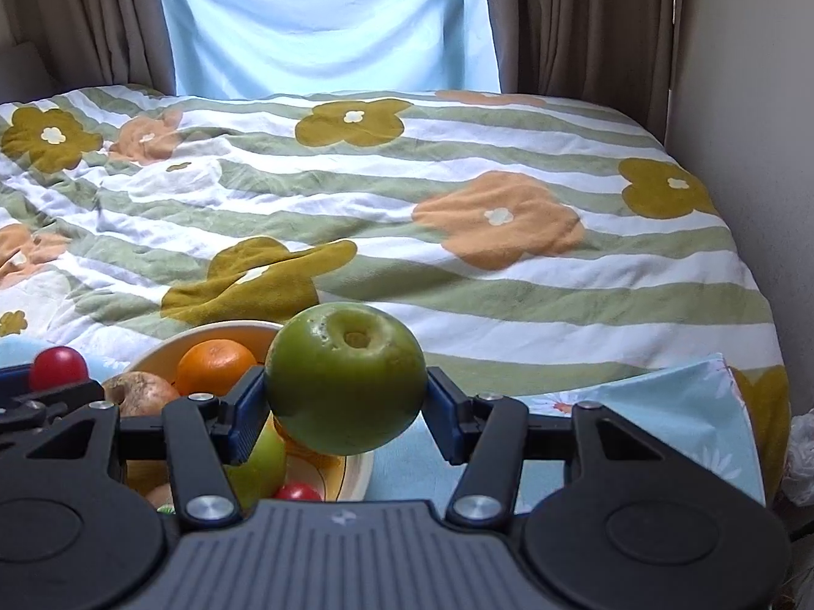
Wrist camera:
The side of the image the brown fruit at (144,390) must move toward to reach the green apple at (345,378) is the right.
To reach the horizontal middle of the picture, the green fruit at (263,464) must slide right.
the green apple at (345,378) is the destination; in depth from the camera, the green fruit at (263,464) goes closer
toward the green apple at (345,378), the camera-relative depth direction for the brown fruit at (144,390): closer
